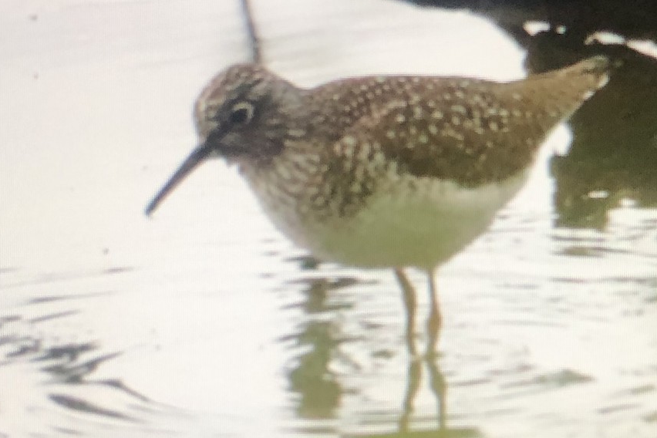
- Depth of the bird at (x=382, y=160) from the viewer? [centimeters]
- 47.0 cm
